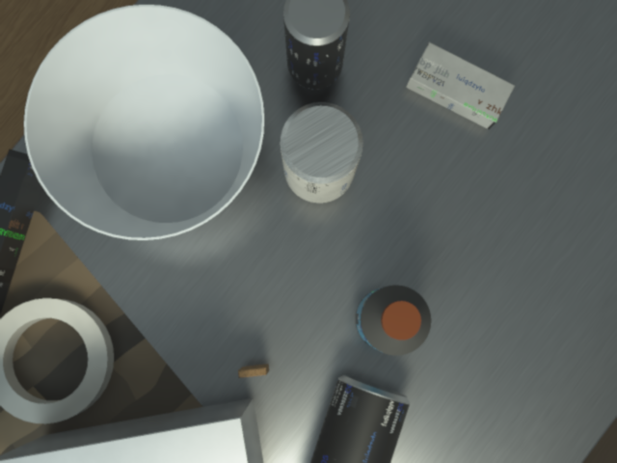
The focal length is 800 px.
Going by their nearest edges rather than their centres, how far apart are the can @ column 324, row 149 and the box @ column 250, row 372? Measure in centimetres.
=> 15.5 centimetres
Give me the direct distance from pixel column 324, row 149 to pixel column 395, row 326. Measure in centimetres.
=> 15.0 centimetres
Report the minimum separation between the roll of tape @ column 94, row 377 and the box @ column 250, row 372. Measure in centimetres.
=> 11.9 centimetres
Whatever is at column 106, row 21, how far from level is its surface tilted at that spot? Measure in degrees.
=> 81 deg
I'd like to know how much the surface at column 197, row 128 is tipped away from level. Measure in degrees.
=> 0 deg
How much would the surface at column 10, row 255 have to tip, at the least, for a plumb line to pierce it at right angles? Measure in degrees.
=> 90 deg
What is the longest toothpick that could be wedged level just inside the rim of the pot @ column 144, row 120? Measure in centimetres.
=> 19.0 centimetres
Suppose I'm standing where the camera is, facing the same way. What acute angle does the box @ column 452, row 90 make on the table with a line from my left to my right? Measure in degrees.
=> 28 deg
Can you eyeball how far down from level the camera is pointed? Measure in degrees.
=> 84 deg
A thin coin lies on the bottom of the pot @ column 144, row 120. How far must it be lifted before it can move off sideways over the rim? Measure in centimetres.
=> 10.8 centimetres
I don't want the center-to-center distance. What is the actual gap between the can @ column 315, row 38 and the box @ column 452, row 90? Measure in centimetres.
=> 6.3 centimetres
